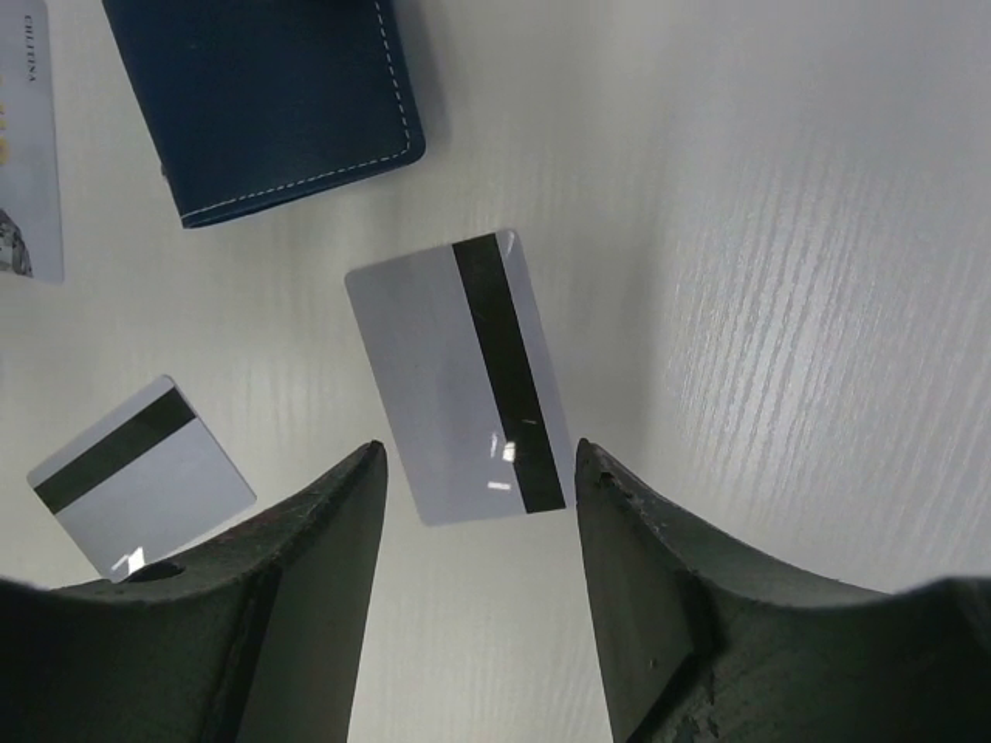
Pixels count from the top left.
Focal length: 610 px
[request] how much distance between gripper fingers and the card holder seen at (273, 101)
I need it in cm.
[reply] 10.5 centimetres
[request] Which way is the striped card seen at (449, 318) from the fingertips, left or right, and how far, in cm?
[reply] 0.9 centimetres to the left
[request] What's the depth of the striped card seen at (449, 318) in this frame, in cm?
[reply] 17.7 centimetres
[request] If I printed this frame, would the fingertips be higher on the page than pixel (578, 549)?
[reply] yes
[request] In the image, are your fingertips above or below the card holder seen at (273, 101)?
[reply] below
